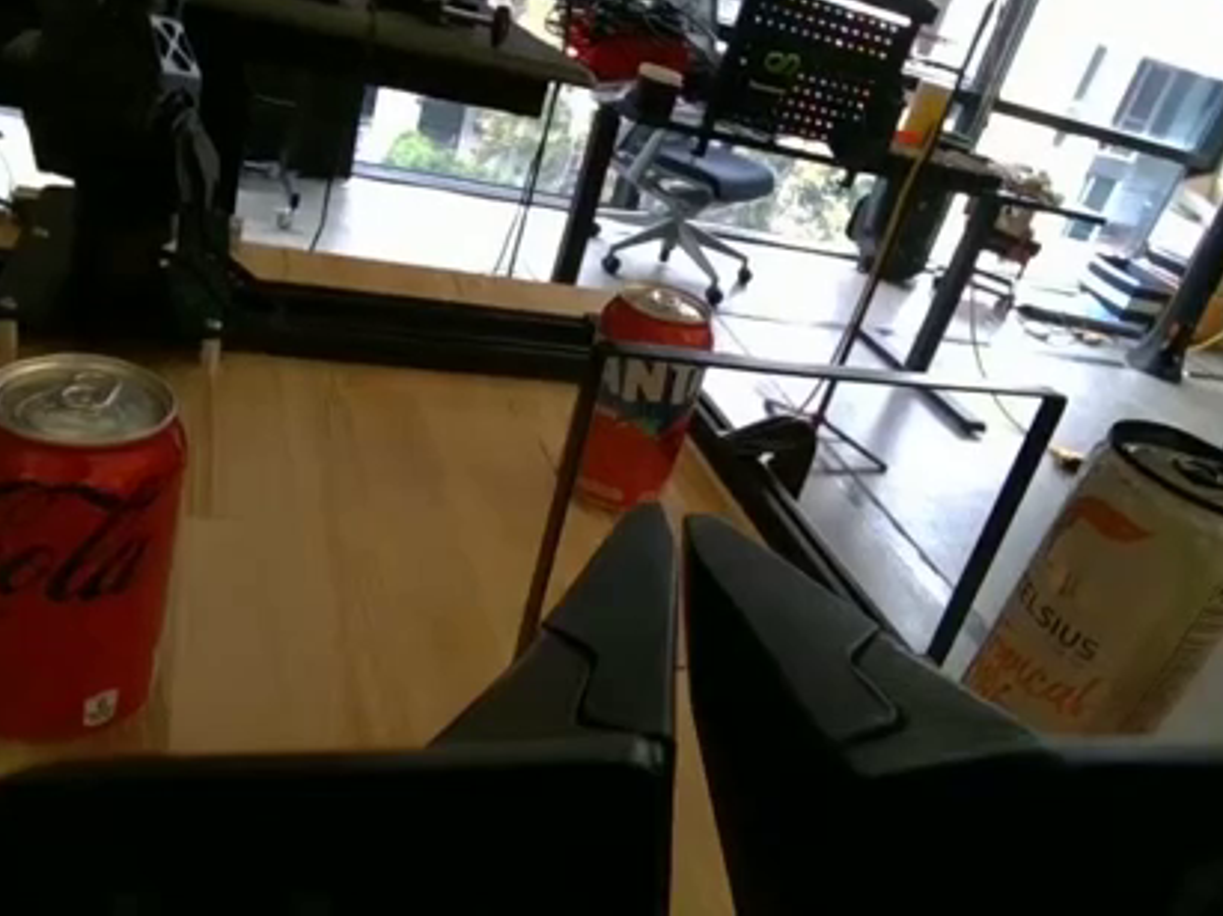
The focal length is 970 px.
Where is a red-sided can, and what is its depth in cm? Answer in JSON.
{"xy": [69, 441], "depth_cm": 28.1}
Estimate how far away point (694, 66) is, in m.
2.422
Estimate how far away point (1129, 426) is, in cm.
30.2
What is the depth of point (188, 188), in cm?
56.6
